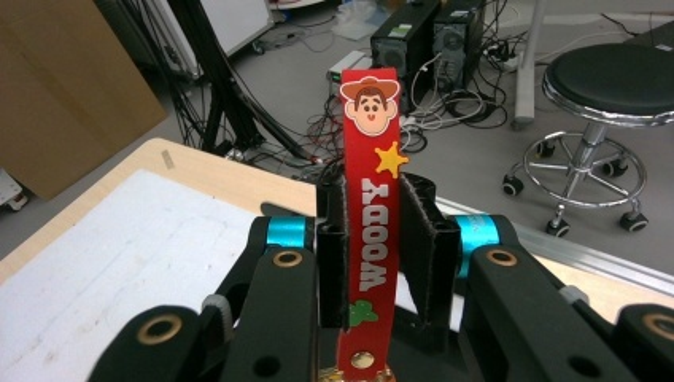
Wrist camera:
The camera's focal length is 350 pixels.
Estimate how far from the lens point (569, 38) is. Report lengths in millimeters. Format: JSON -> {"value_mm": 1722}
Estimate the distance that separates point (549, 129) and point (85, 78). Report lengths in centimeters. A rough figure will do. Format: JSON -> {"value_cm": 203}
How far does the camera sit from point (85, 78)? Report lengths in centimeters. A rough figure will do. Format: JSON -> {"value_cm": 158}
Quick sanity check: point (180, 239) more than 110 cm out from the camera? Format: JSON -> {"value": false}
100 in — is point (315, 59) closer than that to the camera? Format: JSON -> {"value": true}
